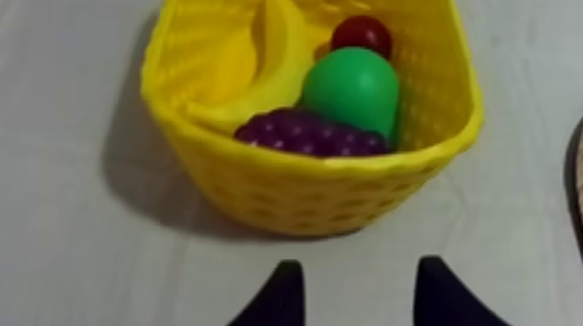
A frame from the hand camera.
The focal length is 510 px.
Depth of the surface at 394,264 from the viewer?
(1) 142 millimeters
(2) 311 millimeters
(2)
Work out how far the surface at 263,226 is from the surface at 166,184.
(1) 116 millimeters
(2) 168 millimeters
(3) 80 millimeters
(3)
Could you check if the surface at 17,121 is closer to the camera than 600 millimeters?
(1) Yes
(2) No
(1)
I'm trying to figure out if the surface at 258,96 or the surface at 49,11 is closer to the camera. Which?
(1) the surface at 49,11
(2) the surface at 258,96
(2)
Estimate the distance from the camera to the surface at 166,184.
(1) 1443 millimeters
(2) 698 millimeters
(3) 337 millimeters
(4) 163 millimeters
(3)
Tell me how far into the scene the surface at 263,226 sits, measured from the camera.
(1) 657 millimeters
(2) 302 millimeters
(2)
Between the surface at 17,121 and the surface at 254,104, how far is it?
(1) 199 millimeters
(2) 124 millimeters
(1)
